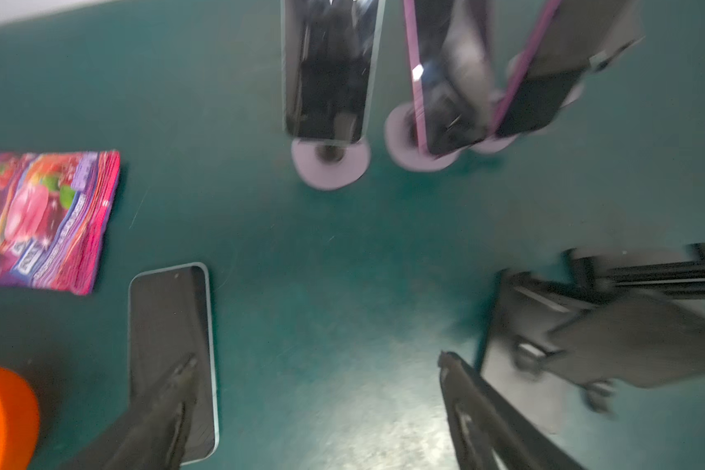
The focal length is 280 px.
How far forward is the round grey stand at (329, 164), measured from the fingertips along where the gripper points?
234 millimeters
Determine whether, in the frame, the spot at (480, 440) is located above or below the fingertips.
Below
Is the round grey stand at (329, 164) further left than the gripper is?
No
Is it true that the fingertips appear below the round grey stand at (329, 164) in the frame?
Yes
